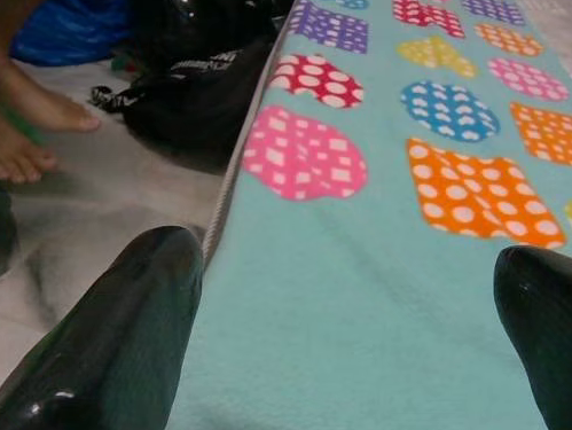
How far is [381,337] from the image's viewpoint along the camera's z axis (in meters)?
0.299

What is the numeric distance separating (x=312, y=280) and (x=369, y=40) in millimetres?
492

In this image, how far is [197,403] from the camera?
253 millimetres

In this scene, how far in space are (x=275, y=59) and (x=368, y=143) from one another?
226 millimetres

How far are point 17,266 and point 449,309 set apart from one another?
75.3 cm

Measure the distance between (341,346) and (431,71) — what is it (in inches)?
19.56

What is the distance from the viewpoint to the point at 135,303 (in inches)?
2.78

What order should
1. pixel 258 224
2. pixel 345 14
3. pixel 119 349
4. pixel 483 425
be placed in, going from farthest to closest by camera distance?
pixel 345 14 → pixel 258 224 → pixel 483 425 → pixel 119 349

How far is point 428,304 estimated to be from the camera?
32.7 cm

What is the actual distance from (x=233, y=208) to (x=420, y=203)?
0.553ft

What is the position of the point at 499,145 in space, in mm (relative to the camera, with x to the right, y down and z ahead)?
(249, -81, 534)

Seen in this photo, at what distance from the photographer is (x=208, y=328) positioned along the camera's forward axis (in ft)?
0.933

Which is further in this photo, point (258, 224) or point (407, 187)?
point (407, 187)

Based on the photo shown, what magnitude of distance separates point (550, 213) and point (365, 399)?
29.6 centimetres

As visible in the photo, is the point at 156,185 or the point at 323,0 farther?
the point at 156,185

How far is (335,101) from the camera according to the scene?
53.3 cm

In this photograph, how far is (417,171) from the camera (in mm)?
456

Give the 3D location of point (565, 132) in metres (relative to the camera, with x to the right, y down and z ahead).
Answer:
(0.370, -0.109, 0.600)

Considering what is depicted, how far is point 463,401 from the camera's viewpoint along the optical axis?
0.273 metres

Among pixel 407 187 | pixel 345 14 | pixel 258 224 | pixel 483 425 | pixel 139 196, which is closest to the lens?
pixel 483 425

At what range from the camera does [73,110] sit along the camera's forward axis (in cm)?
80.4

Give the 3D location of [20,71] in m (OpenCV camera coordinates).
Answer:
(-0.401, -0.216, 0.754)

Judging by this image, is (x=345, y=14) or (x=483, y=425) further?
(x=345, y=14)
